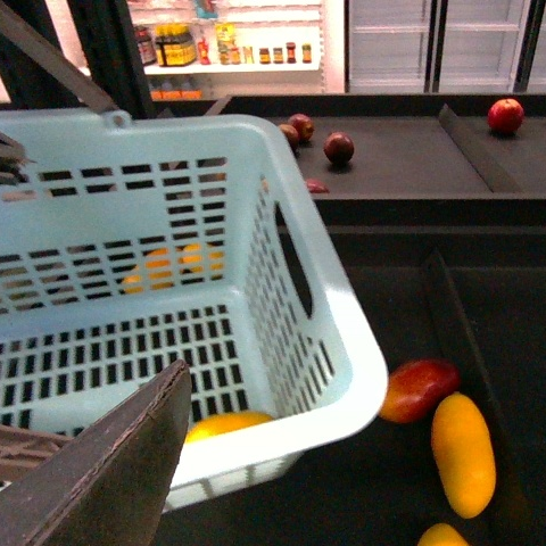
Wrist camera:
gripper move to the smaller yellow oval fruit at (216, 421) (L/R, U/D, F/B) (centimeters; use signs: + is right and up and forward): [-10.8, -21.4, +18.3]
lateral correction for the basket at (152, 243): left
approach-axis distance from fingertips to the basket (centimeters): 32.6
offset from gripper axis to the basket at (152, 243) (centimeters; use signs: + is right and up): [-19.3, -12.4]
